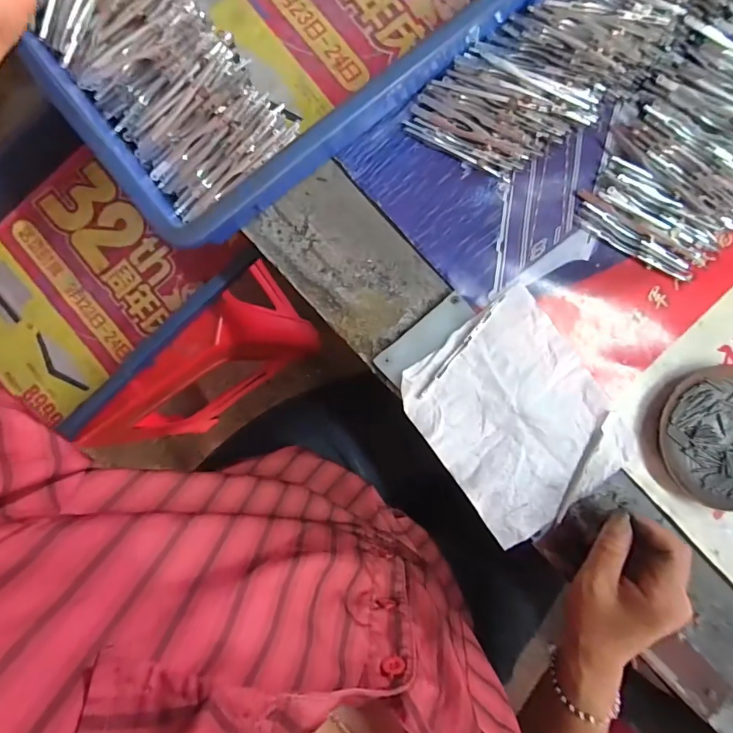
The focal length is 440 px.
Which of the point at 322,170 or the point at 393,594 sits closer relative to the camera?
the point at 393,594

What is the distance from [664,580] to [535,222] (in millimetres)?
289

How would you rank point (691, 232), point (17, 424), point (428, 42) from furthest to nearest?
point (691, 232)
point (428, 42)
point (17, 424)

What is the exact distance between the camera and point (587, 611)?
340 millimetres

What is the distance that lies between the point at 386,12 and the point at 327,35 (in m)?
0.057

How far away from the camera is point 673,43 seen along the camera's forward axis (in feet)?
1.208

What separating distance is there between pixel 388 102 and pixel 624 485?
39.3 centimetres

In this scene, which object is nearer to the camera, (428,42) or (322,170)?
(428,42)

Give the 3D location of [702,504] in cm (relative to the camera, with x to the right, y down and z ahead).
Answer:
(28.1, 11.3, 37.7)

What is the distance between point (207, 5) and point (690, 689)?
71.9 centimetres

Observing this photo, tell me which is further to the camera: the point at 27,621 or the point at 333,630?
the point at 333,630

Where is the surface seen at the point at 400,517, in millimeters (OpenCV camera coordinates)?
(35, 150, 461)

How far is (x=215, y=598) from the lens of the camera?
222 millimetres

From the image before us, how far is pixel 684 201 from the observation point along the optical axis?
1.202ft

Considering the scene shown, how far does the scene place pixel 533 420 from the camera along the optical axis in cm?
37.5

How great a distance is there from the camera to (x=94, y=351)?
555mm

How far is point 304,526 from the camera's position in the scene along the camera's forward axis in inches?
12.72

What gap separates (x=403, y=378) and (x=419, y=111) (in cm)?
23.7

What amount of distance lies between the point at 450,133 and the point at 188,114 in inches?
8.54

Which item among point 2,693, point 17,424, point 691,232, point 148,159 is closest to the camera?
point 2,693

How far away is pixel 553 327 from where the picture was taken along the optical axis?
382mm

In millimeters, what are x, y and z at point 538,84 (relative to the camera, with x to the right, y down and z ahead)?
(150, -245, 361)

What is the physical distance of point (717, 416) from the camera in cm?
38.6
